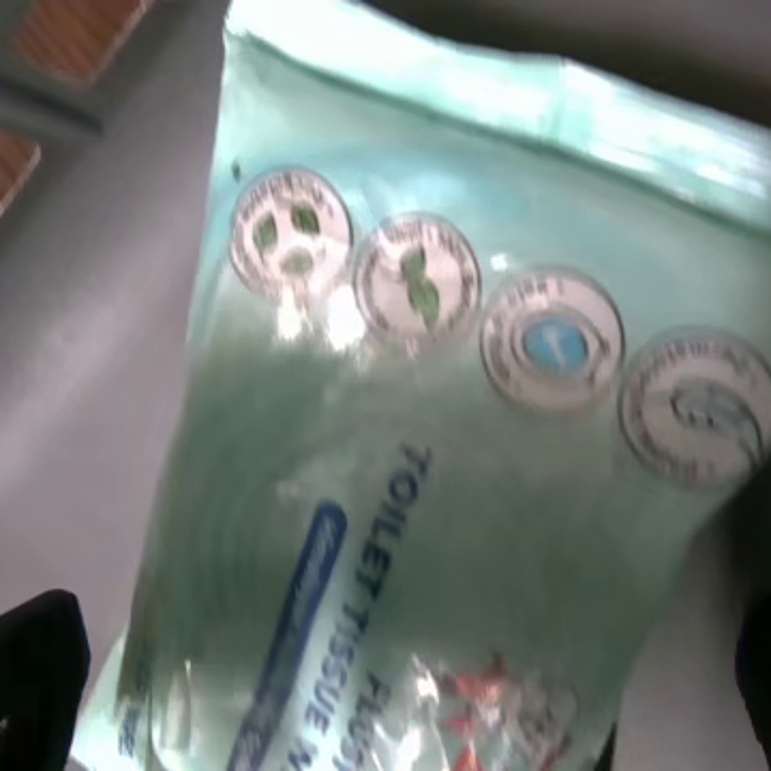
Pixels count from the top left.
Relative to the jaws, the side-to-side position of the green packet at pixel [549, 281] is fourteen millimetres to the right.
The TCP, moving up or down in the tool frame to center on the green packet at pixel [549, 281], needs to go fifty-two millimetres up.
